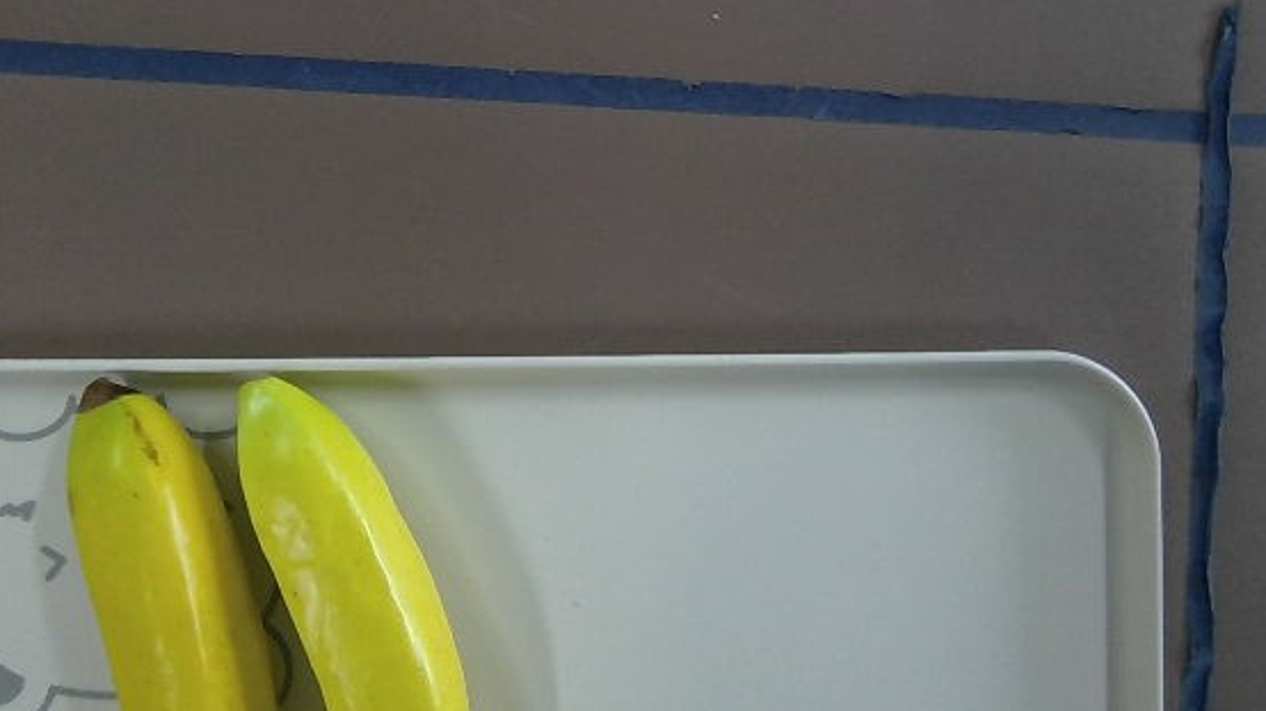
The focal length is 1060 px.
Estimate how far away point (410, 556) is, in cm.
29.3
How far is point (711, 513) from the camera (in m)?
0.32
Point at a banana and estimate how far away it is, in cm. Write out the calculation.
Position in the image: (350, 568)
Endpoints: (287, 605), (422, 555)
Size in the image = sqrt((422 - 287)^2 + (605 - 555)^2) = 144 px
True size ≈ 3.8 cm
Distance = focal length * true size / size in the image = 1060 * 3.8 / 144 = 28.0 cm
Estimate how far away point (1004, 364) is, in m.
0.32
